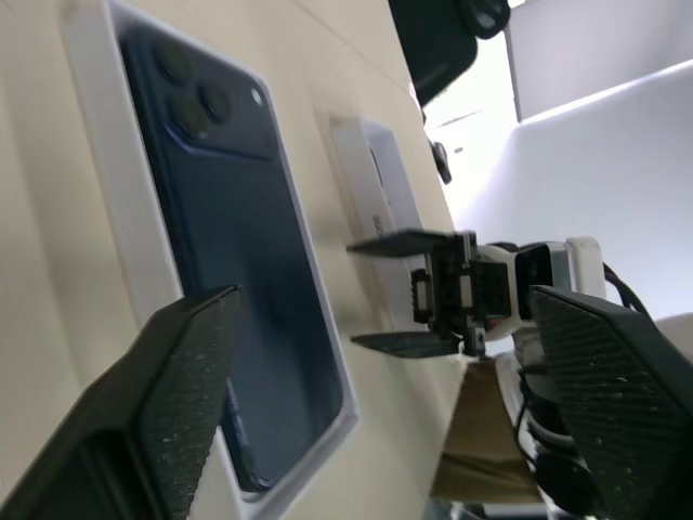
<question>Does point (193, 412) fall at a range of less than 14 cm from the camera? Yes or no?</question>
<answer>Yes</answer>
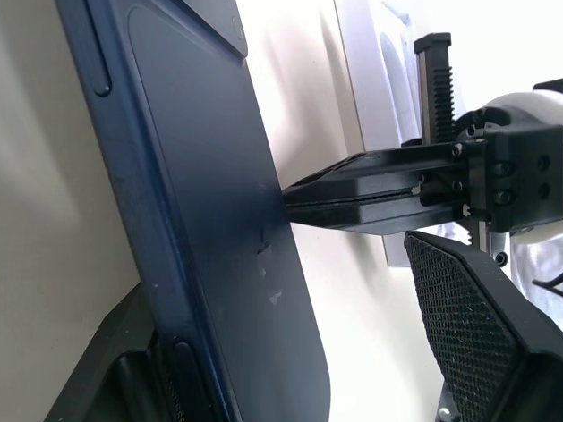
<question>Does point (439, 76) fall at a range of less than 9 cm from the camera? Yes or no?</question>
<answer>No</answer>
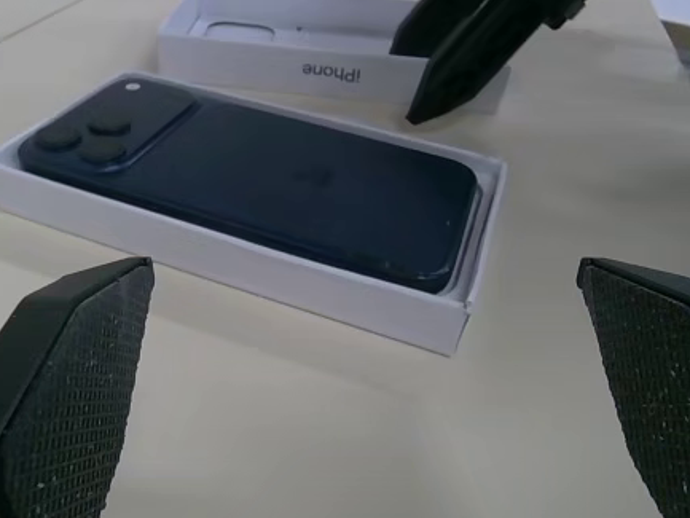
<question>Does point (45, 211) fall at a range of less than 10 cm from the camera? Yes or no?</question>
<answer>No</answer>
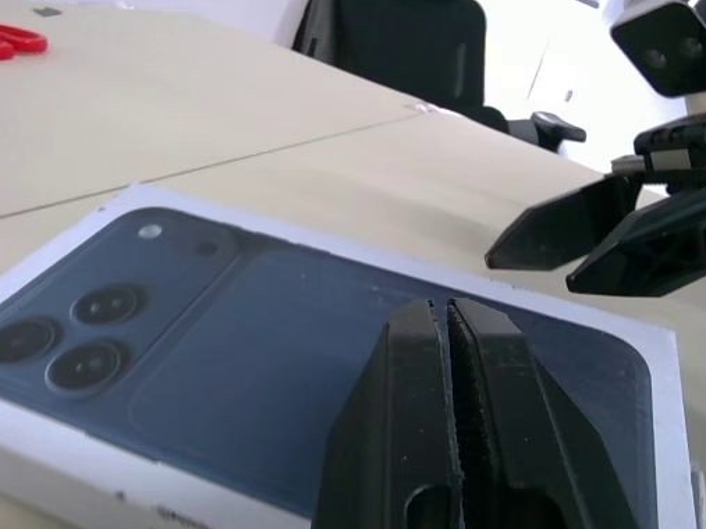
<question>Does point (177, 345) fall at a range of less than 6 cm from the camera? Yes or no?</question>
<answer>No</answer>
